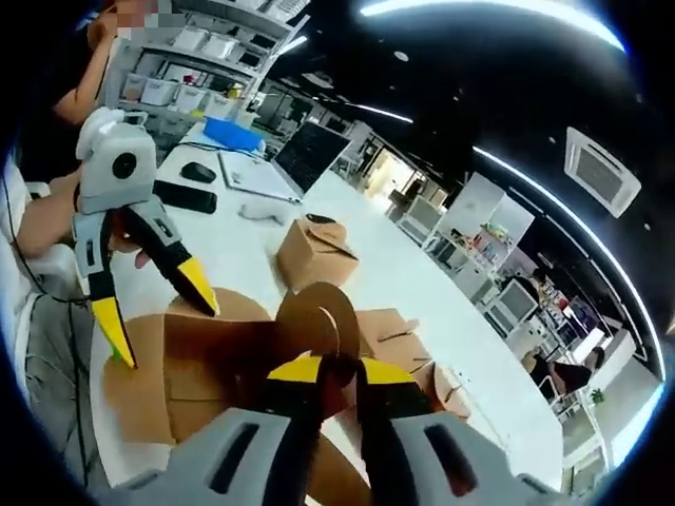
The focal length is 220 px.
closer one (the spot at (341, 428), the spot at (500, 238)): spot at (341, 428)
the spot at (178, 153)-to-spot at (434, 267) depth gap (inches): 18.7
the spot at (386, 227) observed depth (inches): 42.9
